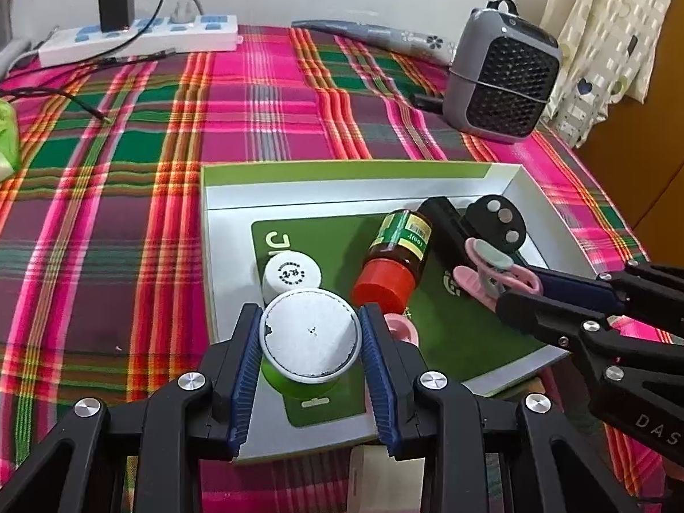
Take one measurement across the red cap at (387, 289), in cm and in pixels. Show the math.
Physical size ≈ 2.6 cm
Edge pixels: (359, 275), (408, 299)
Size in pixels = √((408 − 359)² + (299 − 275)²) = 55 px
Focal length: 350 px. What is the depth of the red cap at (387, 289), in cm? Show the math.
Distance = focal length × physical size ÷ size in pixels = 350 × 2.6 ÷ 55 = 16.5 cm
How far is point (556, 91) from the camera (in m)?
0.549
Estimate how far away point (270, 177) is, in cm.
20.0
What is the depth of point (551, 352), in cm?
17.5
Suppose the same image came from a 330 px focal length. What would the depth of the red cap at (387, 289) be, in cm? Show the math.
Distance = focal length × physical size ÷ size in pixels = 330 × 2.6 ÷ 55 = 15.6 cm
